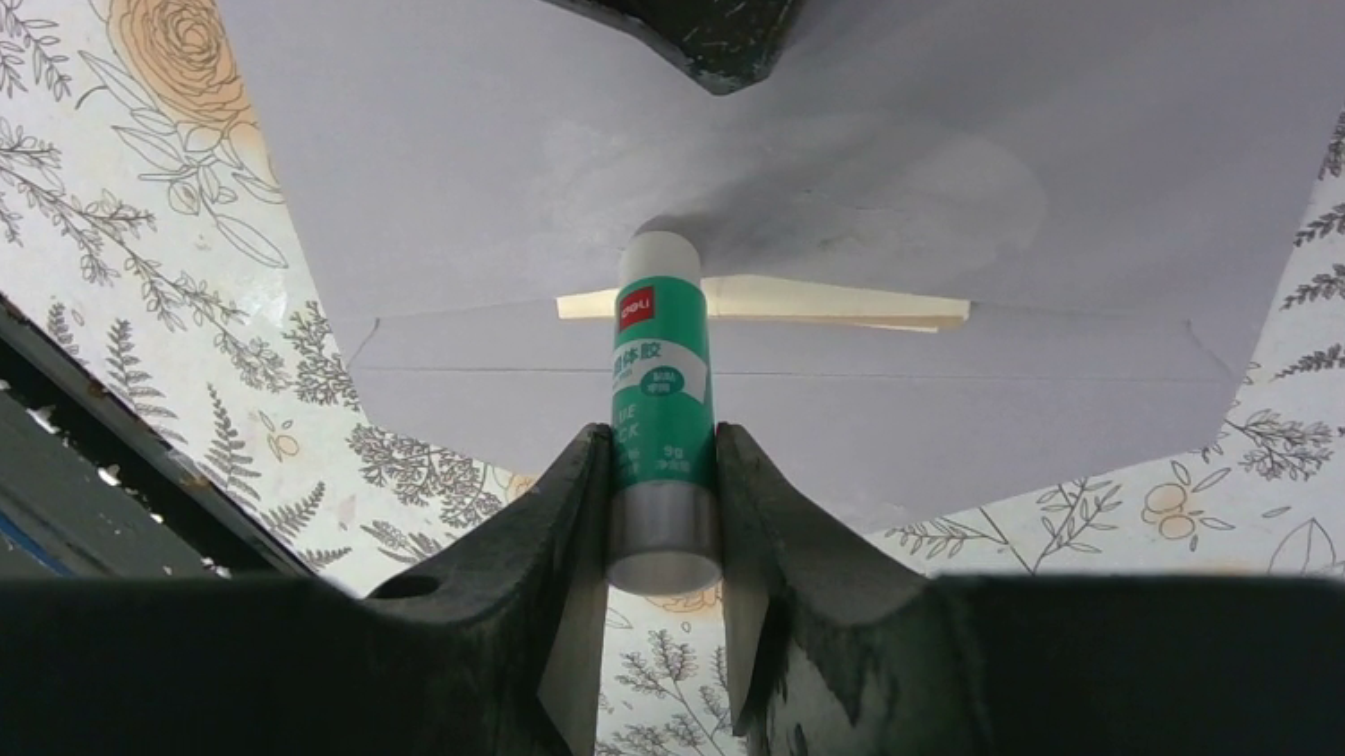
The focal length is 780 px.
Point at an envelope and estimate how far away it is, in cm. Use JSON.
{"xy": [1023, 140], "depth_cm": 15.2}
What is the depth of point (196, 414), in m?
0.234
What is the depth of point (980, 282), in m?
0.170
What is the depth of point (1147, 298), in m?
0.165
